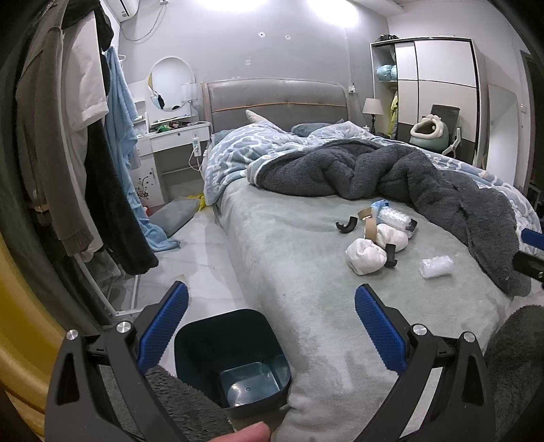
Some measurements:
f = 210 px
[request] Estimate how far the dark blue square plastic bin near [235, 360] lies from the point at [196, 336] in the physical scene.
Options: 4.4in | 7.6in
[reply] 7.6in
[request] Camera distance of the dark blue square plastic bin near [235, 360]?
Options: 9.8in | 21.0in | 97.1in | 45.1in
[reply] 21.0in
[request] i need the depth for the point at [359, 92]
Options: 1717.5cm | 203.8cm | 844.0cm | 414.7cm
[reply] 203.8cm
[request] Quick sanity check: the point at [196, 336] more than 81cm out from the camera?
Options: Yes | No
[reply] No
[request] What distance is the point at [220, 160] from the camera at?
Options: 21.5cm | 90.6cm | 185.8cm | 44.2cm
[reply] 90.6cm
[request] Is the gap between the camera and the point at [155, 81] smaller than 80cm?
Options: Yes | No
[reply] No
